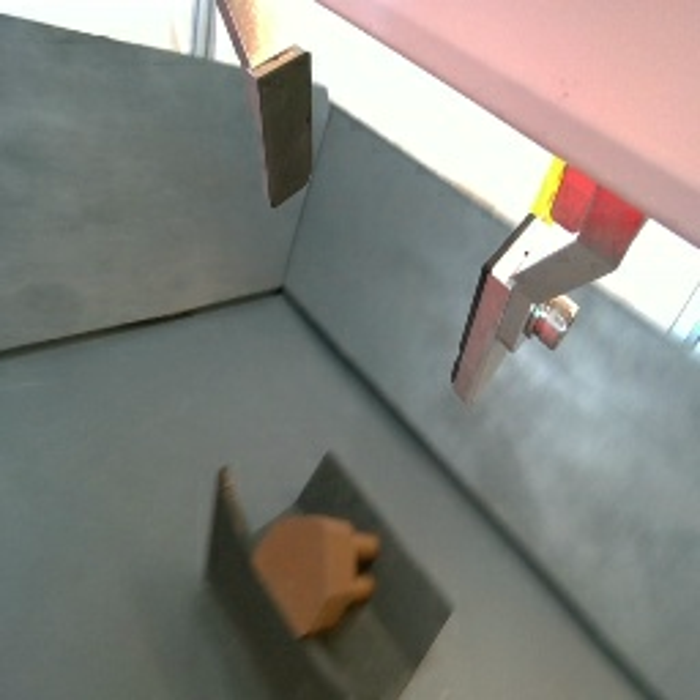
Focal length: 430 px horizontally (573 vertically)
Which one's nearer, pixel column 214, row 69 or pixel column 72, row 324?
pixel column 72, row 324
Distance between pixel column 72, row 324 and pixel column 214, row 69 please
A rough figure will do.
0.26 meters
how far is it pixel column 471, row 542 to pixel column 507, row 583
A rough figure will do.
0.04 meters
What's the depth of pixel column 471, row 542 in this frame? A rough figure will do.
0.36 meters
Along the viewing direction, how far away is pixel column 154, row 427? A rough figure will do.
0.34 meters
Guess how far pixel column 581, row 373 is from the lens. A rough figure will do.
0.39 meters
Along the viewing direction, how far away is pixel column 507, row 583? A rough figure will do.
0.34 meters
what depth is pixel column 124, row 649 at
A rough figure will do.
0.23 meters
